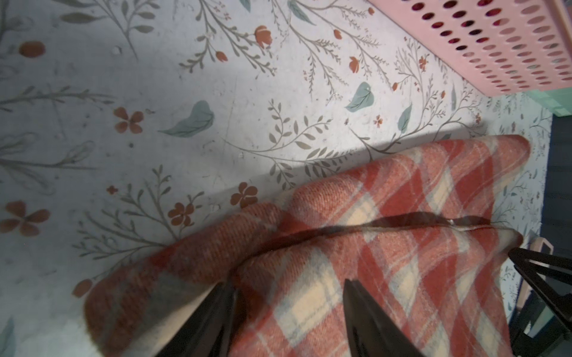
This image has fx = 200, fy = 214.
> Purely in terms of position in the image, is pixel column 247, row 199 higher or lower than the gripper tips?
Higher.
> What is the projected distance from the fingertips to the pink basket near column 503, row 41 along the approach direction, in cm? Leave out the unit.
14
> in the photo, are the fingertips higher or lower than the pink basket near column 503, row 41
Lower.
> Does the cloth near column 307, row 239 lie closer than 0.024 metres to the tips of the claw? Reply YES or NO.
NO.
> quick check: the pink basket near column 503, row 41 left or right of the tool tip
right
